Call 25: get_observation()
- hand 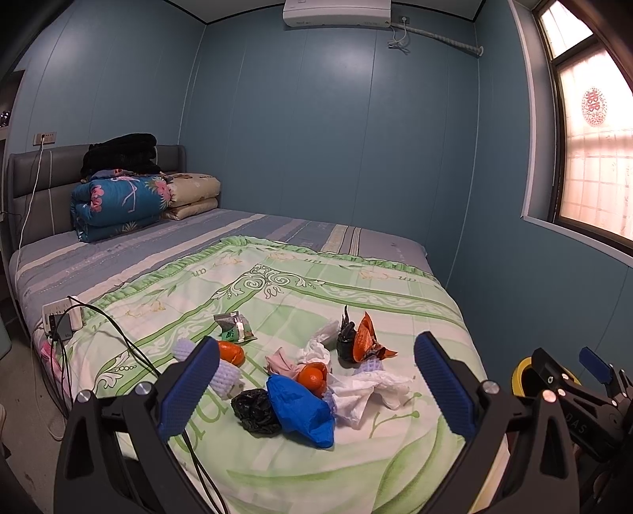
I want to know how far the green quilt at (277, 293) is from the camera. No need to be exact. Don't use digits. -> Six hundred sixty-three millimetres.
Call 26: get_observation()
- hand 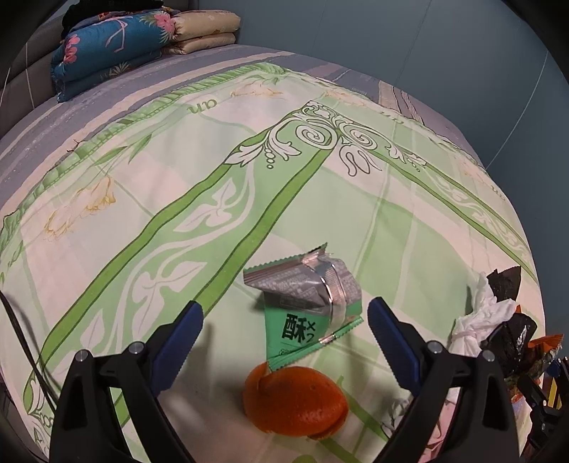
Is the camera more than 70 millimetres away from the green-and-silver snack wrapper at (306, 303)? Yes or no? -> Yes.
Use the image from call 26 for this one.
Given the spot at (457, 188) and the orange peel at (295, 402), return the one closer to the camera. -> The orange peel at (295, 402).
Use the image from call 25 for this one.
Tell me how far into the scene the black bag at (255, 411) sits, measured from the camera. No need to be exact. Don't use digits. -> Two hundred sixty-seven millimetres.
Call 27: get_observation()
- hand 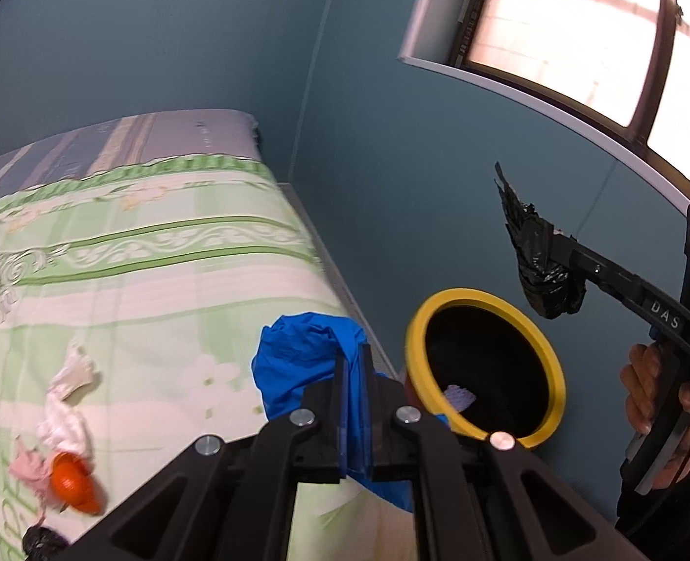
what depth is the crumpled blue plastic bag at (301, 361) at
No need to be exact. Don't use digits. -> One hundred twenty-eight millimetres.
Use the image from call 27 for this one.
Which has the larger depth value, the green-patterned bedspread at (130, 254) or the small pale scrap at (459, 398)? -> The small pale scrap.
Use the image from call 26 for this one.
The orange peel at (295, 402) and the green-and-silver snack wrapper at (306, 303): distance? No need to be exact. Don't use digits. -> Fifty-seven millimetres.
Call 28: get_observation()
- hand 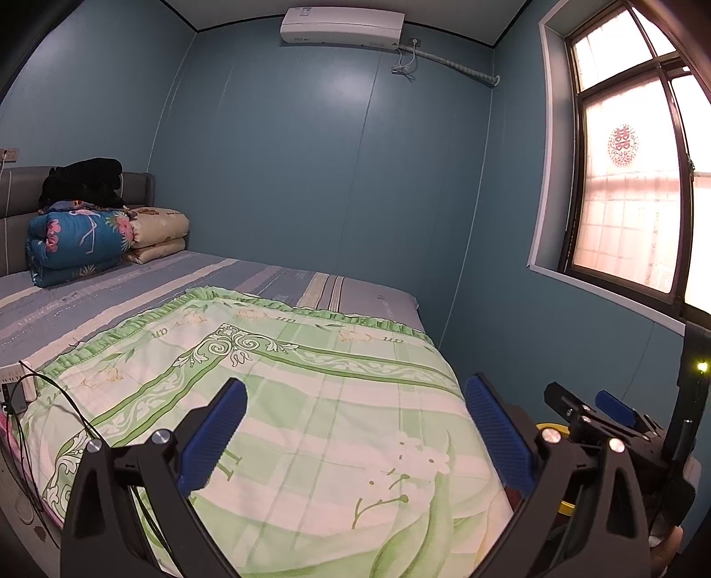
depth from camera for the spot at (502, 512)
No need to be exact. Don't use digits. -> Two hundred eighty-nine millimetres.
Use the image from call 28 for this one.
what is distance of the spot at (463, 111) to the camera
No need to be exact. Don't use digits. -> One thousand four hundred sixty-eight millimetres.
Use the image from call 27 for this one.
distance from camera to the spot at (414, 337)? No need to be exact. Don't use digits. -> Three hundred sixty-seven millimetres.
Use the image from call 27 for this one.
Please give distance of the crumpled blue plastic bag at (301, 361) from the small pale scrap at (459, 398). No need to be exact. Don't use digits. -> Five hundred eleven millimetres.
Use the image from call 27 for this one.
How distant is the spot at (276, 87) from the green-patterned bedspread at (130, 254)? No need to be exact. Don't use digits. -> One thousand three hundred fourteen millimetres.
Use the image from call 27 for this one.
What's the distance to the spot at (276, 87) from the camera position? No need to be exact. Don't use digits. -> One thousand two hundred ninety-six millimetres.
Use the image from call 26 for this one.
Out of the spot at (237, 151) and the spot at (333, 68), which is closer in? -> The spot at (237, 151).
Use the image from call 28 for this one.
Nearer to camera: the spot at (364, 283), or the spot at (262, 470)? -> The spot at (262, 470).
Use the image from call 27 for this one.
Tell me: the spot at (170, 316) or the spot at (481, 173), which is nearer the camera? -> The spot at (170, 316).
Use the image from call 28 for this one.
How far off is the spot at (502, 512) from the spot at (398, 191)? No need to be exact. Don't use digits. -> One thousand seven hundred forty-four millimetres.
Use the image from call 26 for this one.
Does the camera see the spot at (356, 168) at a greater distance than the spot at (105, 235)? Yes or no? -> Yes.
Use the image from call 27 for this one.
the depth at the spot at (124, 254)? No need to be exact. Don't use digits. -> Three hundred eighty-five millimetres.
